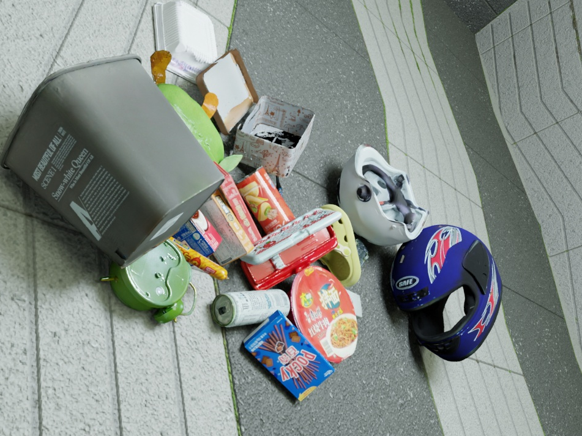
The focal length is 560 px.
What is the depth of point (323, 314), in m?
1.07
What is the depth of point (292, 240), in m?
0.99
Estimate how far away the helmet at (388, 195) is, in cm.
138.8
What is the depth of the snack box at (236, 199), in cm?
101.3
